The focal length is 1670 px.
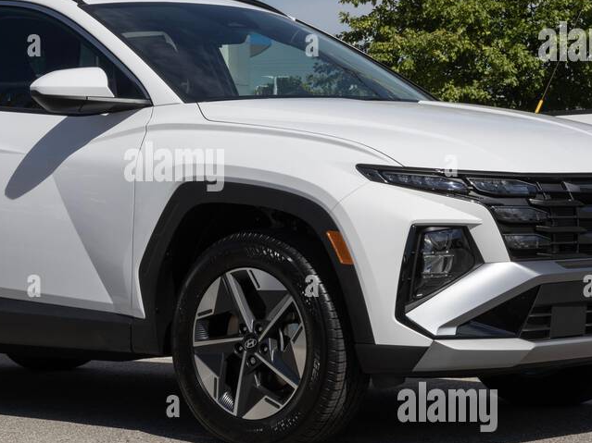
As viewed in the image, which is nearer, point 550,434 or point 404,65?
point 550,434

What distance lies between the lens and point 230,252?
21.5 feet

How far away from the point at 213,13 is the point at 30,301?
63.7 inches

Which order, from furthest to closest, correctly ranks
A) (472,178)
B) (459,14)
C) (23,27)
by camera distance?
1. (459,14)
2. (23,27)
3. (472,178)

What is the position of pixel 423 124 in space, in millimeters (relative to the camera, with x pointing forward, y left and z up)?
(6559, -496, 379)

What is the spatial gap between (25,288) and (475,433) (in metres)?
2.03

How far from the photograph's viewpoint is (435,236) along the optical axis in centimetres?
623

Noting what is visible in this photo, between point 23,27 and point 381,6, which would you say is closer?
point 23,27

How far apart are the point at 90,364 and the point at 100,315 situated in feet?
10.1

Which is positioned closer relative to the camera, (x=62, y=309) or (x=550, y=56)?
(x=62, y=309)

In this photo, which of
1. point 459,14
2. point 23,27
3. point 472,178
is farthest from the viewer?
point 459,14

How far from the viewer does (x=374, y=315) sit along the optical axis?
624 centimetres

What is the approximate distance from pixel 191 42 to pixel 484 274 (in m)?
1.88

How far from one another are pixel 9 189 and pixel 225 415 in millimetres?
1451

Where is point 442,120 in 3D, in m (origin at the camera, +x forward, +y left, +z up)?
(6.67, -0.58, 0.40)

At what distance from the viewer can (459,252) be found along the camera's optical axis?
6.26 meters

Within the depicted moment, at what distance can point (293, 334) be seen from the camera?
6457 mm

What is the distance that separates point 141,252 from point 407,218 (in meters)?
1.26

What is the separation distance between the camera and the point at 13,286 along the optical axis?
285 inches

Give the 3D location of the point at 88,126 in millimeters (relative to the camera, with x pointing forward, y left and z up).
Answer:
(7089, 884, 407)

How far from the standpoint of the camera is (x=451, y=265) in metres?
6.27

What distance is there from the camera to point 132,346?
6.95 metres

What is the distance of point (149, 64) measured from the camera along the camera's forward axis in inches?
279
